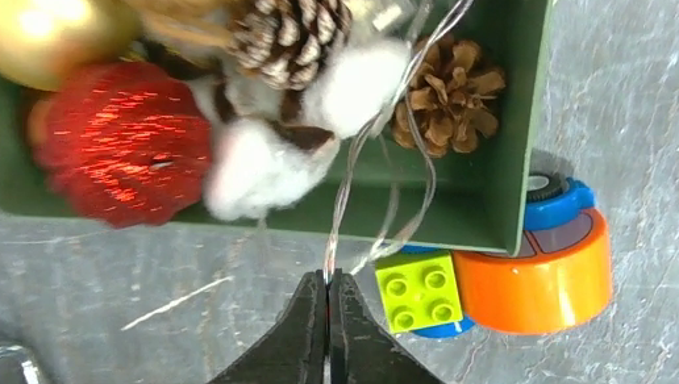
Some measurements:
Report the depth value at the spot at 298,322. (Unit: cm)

It's about 10.5 cm away.

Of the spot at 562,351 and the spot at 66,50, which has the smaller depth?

The spot at 66,50 is nearer the lens.

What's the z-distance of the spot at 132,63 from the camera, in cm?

Roughly 18.1 cm from the viewpoint.

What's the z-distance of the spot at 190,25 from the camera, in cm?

I'd estimate 18.0 cm.

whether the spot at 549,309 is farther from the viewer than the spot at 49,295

no

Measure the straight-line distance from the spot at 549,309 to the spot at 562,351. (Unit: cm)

Around 8.6 cm.

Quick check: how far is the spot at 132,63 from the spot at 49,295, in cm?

16.8 cm or so.

